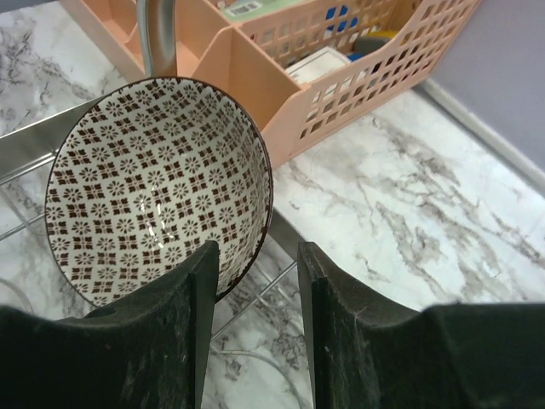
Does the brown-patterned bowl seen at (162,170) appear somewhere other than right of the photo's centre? Yes
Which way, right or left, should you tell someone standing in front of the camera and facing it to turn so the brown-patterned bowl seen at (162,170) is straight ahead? Right
